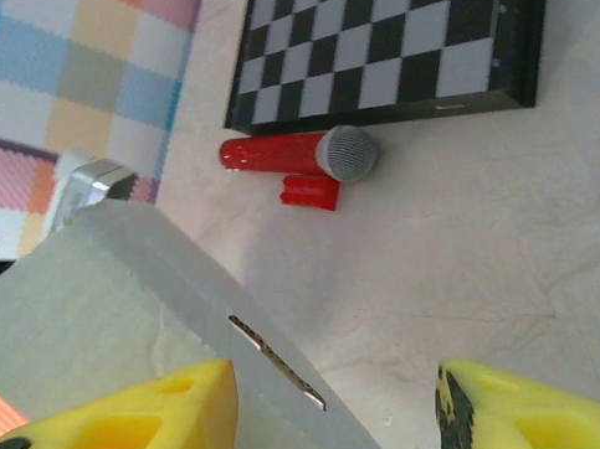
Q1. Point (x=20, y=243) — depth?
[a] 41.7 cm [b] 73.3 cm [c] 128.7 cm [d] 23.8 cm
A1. b

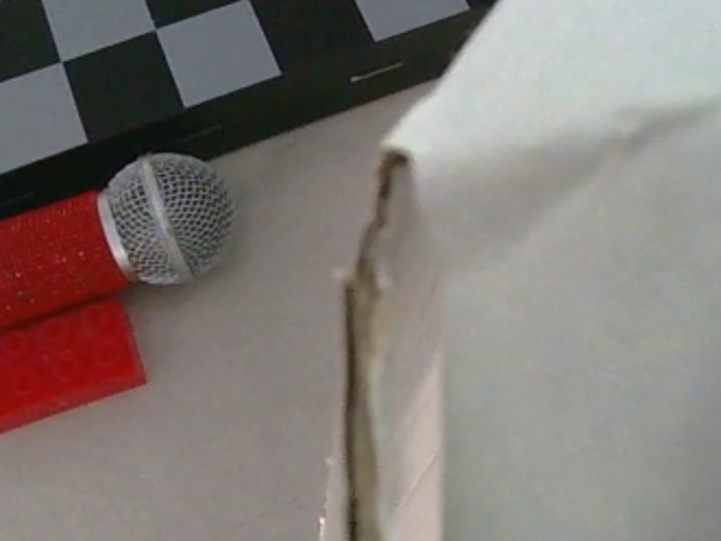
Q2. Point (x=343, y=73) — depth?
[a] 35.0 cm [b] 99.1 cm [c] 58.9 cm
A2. a

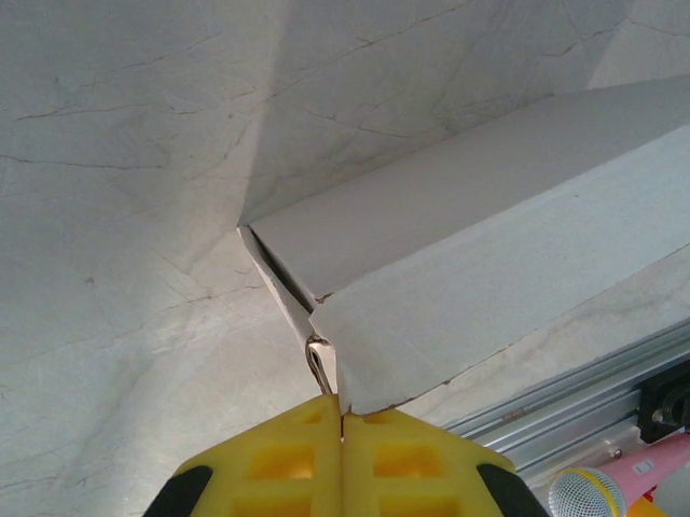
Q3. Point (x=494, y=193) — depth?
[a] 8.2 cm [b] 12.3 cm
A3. b

